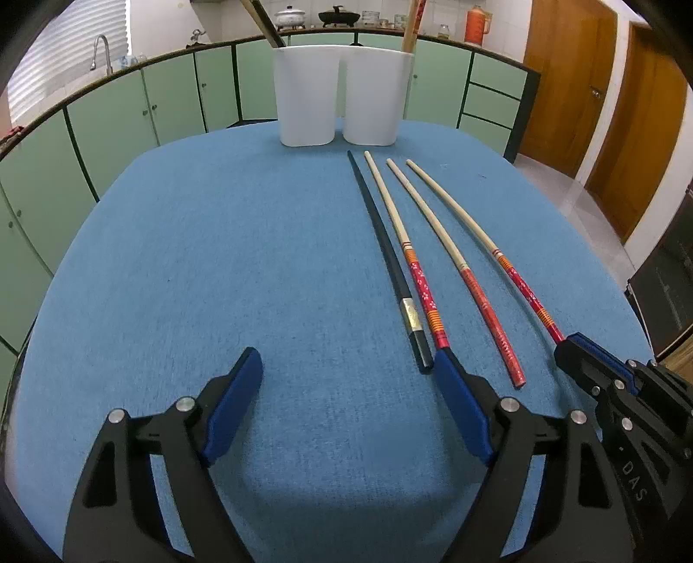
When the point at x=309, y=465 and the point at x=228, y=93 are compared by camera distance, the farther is the point at x=228, y=93.
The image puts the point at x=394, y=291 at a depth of 14.8 centimeters.
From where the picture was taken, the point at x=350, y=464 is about 9.1 centimeters away.
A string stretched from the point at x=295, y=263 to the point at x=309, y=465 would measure 11.3 centimeters.
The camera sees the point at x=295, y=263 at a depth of 16.0 centimeters.
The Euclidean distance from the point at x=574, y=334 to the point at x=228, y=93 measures 227.7 centimeters.
